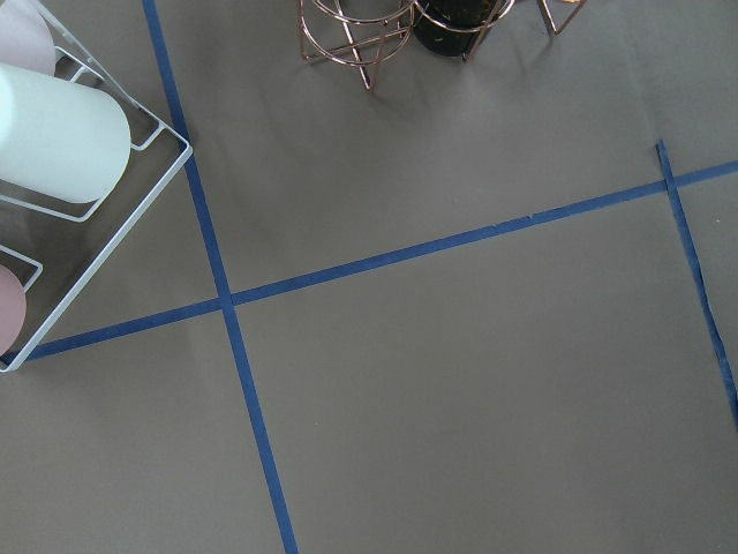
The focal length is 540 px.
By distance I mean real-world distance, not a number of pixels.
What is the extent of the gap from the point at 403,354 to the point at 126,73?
32.3 centimetres

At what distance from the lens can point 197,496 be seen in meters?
0.423

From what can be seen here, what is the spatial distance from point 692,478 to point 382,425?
27.5 cm

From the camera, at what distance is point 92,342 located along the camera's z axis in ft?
1.386

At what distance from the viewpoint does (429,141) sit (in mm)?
458

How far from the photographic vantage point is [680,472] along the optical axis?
0.461 m

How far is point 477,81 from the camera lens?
18.30 inches

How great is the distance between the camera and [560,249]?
463 mm

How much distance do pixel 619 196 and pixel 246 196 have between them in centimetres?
32.2

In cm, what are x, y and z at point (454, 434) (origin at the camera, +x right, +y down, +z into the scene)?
(7.1, 12.8, 44.5)

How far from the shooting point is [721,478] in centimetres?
46.4

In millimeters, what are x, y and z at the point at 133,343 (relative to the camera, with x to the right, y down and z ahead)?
(-187, 50, 425)

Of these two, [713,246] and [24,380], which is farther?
[713,246]

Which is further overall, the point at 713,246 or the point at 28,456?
the point at 713,246

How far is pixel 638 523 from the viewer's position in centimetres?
45.5

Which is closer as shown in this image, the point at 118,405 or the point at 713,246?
the point at 118,405

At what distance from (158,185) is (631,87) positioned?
416mm

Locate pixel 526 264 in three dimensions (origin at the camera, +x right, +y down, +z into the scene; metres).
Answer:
(0.134, -0.013, 0.459)

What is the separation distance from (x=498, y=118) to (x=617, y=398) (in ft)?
0.859

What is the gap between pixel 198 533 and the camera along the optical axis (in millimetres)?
421

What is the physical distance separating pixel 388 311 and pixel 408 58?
0.217 metres
